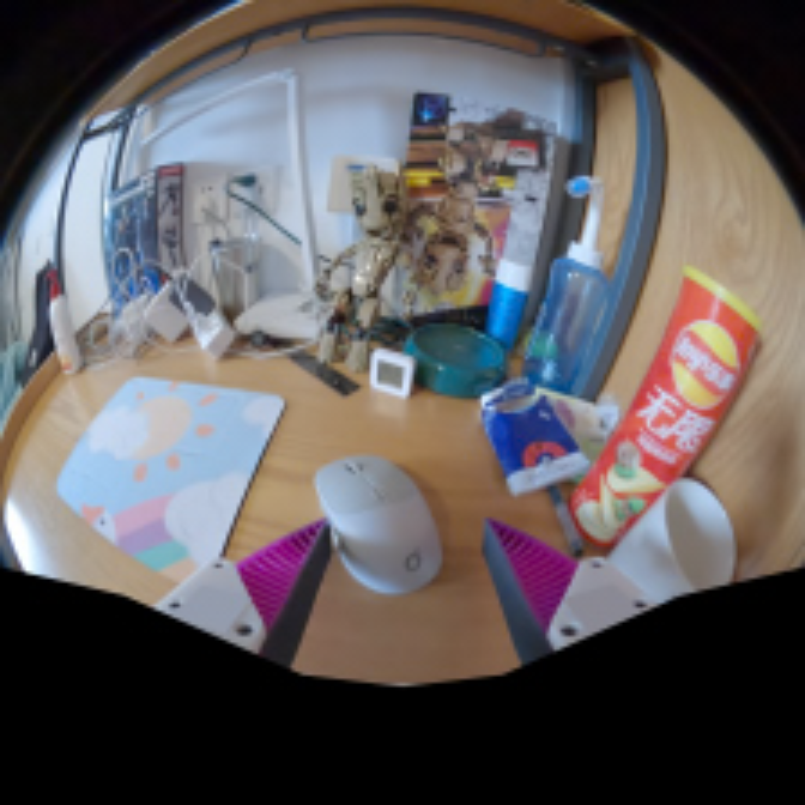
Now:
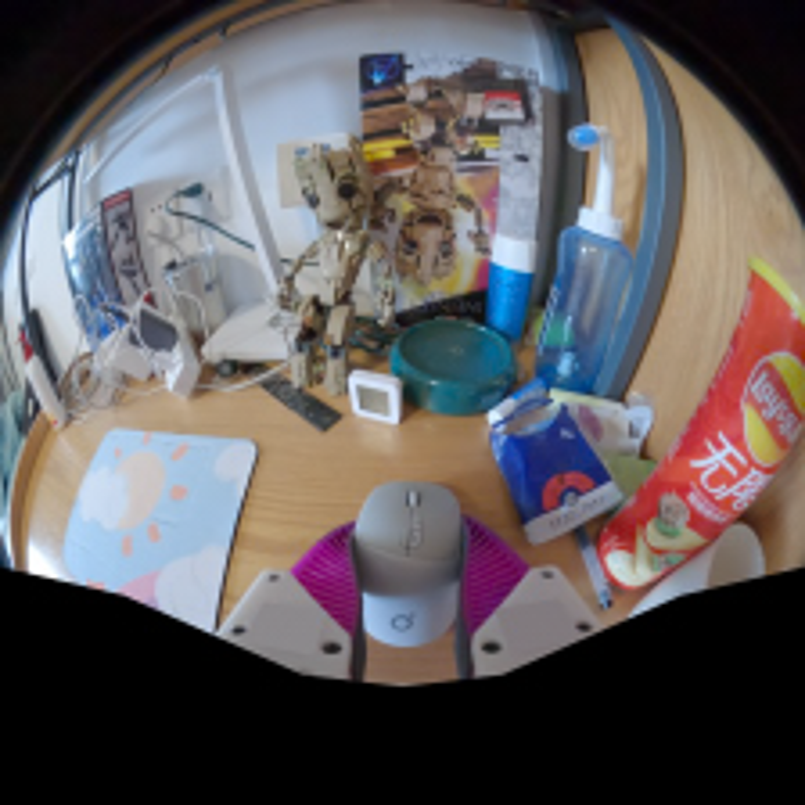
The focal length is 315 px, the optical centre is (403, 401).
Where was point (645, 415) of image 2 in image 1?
[612, 411]
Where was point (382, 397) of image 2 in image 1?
[398, 371]
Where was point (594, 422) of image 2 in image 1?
[569, 414]
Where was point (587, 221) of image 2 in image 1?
[575, 252]
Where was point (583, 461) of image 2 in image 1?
[558, 435]
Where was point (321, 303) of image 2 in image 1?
[354, 294]
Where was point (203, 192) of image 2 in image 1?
[255, 184]
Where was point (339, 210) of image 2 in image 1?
[381, 221]
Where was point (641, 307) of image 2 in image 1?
[613, 322]
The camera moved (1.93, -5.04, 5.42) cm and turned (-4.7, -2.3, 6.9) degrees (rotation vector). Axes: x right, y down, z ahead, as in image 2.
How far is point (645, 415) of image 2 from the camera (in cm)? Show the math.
In image 1: (612, 411)
Lens distortion: too large to triangulate
Estimated depth ~ 21.4 cm
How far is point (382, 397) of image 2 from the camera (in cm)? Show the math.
In image 1: (398, 371)
Lens distortion: small
Without the rotation = (398, 371) rotated by (4.7, 2.3, -6.9) degrees = (405, 345)
Parallax in y = 345 - 397 = -52 px
Pixels from centre = 345 - 401 = -56 px
Depth = (focal length * move down - pixels from centre * move ahead) / parallax = (315 * (-5.04) - (-56) * 5.42) / (-52) = (-1587.6 - (-303.52)) / (-52) = -1284.08 / (-52) = 24.7 cm
